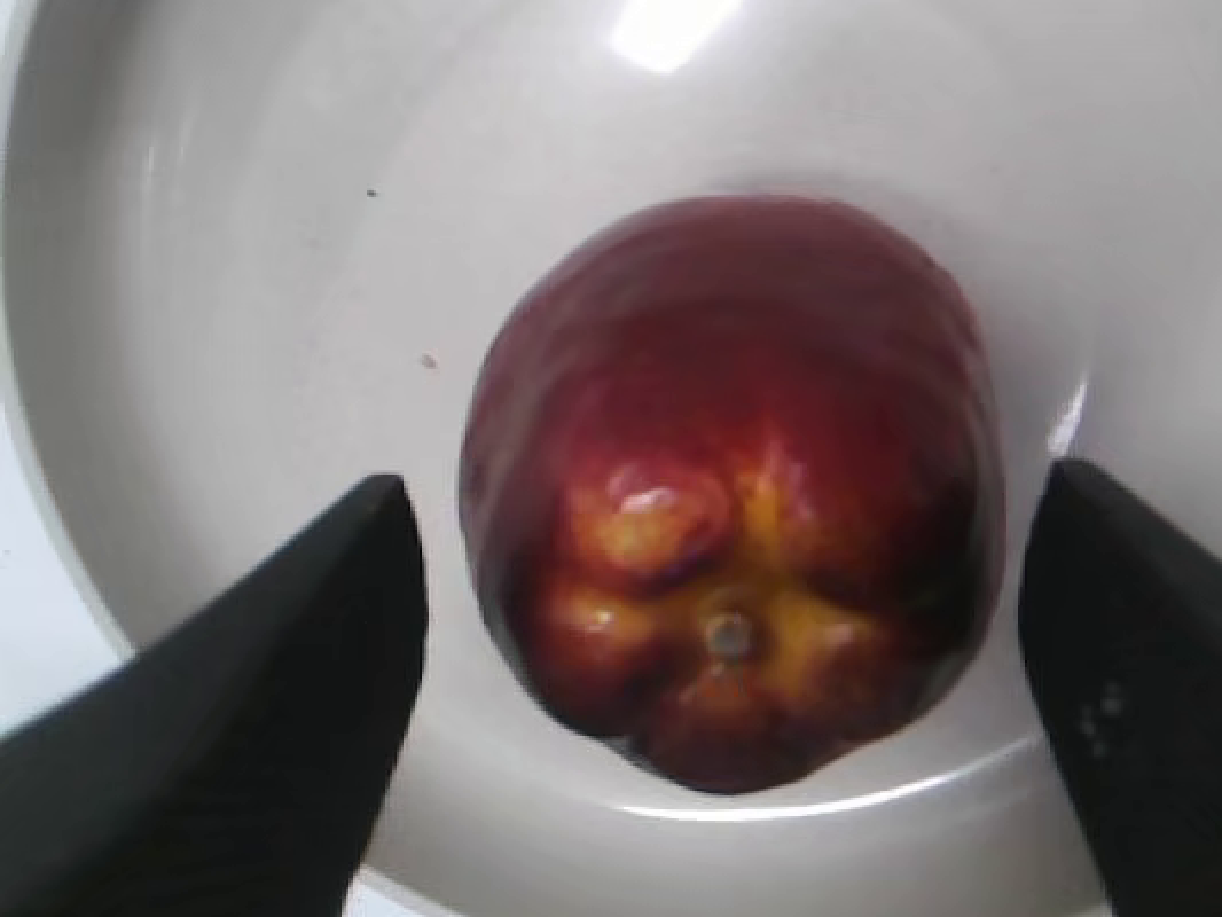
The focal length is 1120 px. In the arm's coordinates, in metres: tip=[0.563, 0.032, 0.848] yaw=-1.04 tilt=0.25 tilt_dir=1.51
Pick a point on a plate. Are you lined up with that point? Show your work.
Plate: at (207, 163)
Going straight down, the gripper lands at: (727, 561)
Gap right in the image ≈ -0.090 m
Gap up in the image ≈ 0.033 m
Image right, in the arm's axes = (cos(yaw), sin(yaw)) = (cos(-1.04), sin(-1.04)) = (0.506, -0.862)
Image up, in the arm's axes = (-sin(yaw), cos(yaw)) = (0.862, 0.506)
Move = gap right · image right + gap up · image up = -0.090 · (0.506, -0.862) + 0.033 · (0.862, 0.506) = (-0.017, 0.094) m
Goal = tip + move = (0.563, 0.032) + (-0.017, 0.094) = (0.546, 0.126) m
Distance to move = √((-0.017)² + 0.094²) = 0.096 m
Lined up (within 0.02 m)? 0.096 ≥ 0.02, so no
